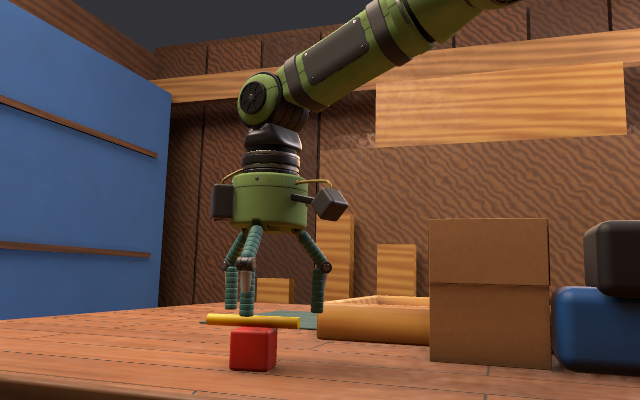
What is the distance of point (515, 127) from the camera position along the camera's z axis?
2.667m

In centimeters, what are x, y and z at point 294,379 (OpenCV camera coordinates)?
(-2.3, 16.5, 49.1)

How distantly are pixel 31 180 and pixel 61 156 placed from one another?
0.213 meters

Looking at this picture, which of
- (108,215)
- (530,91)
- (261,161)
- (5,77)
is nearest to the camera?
(261,161)

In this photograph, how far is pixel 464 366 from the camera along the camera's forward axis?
1.930ft

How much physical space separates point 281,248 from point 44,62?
1.661 m

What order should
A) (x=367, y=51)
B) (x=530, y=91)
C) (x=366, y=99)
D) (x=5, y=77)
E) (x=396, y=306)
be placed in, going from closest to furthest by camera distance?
(x=367, y=51)
(x=396, y=306)
(x=5, y=77)
(x=530, y=91)
(x=366, y=99)

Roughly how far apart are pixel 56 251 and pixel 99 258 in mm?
312

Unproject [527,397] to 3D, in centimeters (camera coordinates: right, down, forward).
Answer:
(17.1, 16.2, 44.0)

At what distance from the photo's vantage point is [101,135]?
109.48 inches

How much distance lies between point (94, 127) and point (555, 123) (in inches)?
91.29

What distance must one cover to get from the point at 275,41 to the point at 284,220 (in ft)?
10.652

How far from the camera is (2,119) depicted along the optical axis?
224.6 cm

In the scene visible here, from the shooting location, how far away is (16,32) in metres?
2.321

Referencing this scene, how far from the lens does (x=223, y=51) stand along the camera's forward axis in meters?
3.713

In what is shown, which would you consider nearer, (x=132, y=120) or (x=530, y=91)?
(x=530, y=91)

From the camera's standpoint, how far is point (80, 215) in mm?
2656

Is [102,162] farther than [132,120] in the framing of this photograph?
No

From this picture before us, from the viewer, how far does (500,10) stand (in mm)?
3149

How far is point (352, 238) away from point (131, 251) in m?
1.250

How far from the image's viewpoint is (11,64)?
229.4cm

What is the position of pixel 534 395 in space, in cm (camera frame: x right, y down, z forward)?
(18.0, 16.4, 44.8)

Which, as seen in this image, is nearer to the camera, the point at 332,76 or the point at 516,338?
the point at 332,76
